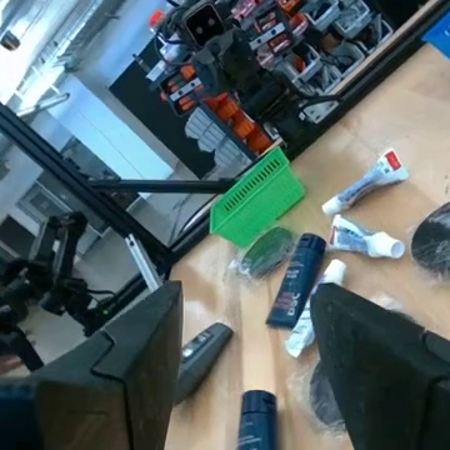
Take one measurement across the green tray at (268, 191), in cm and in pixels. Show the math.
Real size ~ 14.0 cm
Edge pixels: (218, 234), (291, 170)
Size in the image = sqrt((291 - 218)**2 + (234 - 170)**2) = 97 px
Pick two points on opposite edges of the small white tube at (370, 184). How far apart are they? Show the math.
Real size ~ 9.4 cm
Edge pixels: (329, 215), (399, 163)
Size in the image = sqrt((399 - 329)**2 + (215 - 163)**2) = 87 px
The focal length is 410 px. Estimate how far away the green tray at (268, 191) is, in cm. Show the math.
Distance from the camera = focal length * real size / size in the image = 410 * 14.0 / 97 = 59.2 cm
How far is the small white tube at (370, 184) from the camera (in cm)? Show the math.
Distance from the camera = focal length * real size / size in the image = 410 * 9.4 / 87 = 44.3 cm
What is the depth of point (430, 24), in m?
0.632
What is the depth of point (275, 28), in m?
0.512
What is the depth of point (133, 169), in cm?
443.2
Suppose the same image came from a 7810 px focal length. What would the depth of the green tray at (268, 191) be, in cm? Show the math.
Distance from the camera = focal length * real size / size in the image = 7810 * 14.0 / 97 = 1127.2 cm
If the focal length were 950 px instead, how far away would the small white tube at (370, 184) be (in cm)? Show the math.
Distance from the camera = focal length * real size / size in the image = 950 * 9.4 / 87 = 102.6 cm
